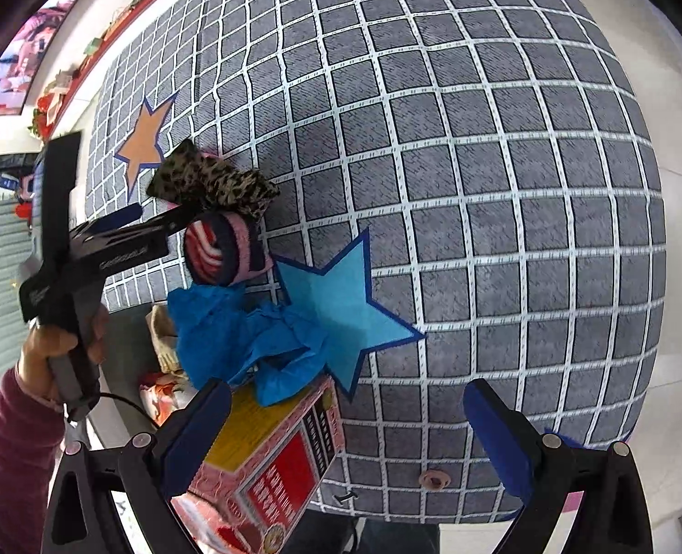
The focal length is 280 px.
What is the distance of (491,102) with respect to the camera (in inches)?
5.94

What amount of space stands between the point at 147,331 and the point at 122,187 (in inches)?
8.20

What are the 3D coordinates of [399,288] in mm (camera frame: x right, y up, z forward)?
(42, -8, 197)

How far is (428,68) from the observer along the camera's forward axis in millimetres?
161

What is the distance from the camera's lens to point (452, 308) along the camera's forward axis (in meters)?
0.185

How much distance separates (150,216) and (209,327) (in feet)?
0.669

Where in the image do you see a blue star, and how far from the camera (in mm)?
(338, 306), 215 mm

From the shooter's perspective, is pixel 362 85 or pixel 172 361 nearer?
pixel 362 85

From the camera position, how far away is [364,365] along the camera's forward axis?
0.707ft

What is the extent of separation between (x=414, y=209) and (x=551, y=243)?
10.0cm

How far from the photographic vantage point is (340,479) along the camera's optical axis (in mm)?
239

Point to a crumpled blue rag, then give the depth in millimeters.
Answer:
(243,338), 194 millimeters

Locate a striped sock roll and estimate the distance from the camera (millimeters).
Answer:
(224,251), 182 millimeters

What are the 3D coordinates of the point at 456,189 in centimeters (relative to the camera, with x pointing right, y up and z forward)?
(7.6, 6.0, 17.2)

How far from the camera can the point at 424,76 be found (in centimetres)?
16.4

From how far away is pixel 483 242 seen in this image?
0.171 m

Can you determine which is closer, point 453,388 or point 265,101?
point 453,388

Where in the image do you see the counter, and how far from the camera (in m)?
(504,214), 0.163 m

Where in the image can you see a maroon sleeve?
[13, 444]

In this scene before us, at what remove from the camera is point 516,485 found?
5.3cm

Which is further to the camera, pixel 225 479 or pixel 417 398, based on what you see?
pixel 417 398

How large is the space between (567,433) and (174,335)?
0.379m
